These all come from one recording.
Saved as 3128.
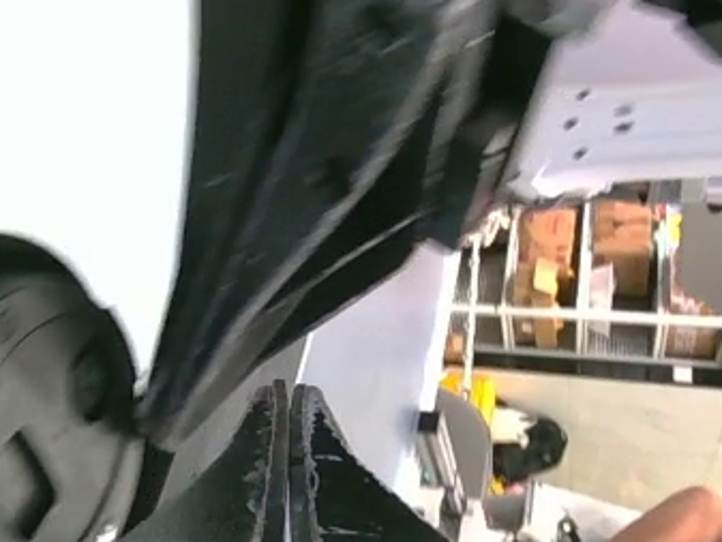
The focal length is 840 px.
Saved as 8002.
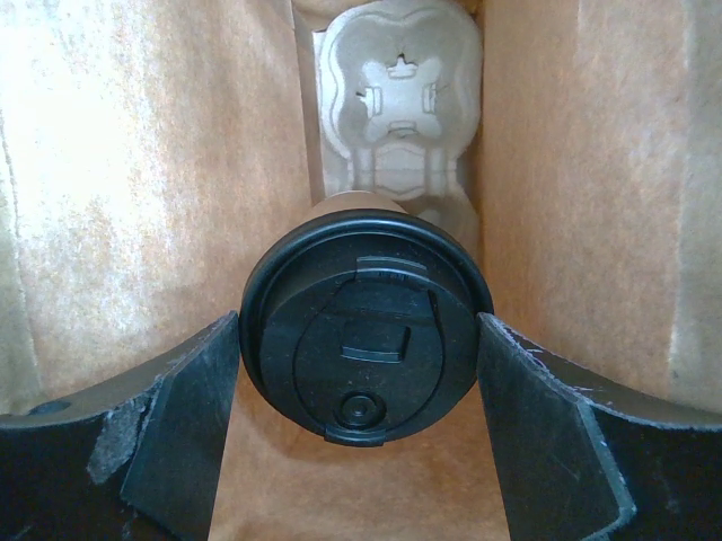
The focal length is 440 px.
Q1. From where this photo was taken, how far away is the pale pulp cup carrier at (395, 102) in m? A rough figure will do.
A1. Looks like 0.3 m.

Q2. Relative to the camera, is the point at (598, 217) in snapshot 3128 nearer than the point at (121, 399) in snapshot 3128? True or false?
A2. False

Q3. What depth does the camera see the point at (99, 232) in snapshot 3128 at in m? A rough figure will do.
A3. The point at (99, 232) in snapshot 3128 sits about 0.4 m away.

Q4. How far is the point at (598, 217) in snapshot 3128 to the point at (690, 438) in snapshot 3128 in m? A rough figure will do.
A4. I'd say 1.4 m.

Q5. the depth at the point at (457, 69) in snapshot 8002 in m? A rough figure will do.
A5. It's 0.3 m away.

